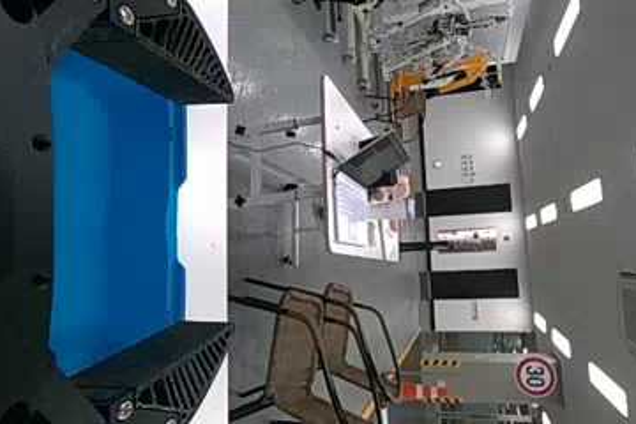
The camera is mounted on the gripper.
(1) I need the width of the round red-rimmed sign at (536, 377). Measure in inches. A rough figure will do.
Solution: 18
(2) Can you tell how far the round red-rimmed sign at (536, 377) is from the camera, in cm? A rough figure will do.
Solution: 440
